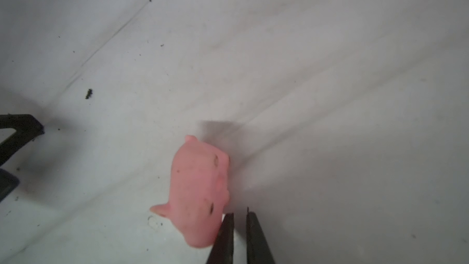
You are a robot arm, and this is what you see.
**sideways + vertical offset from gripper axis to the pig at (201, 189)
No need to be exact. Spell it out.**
Sixteen millimetres to the left, twenty-six millimetres up

